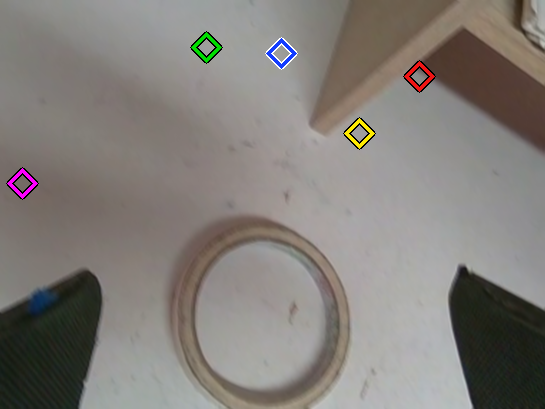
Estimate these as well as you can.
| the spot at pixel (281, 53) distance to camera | 339 mm |
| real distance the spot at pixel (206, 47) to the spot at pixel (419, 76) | 158 mm |
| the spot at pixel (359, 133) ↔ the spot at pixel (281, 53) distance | 68 mm |
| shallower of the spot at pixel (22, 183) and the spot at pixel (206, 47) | the spot at pixel (22, 183) |
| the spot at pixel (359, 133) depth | 347 mm |
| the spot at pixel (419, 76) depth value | 390 mm |
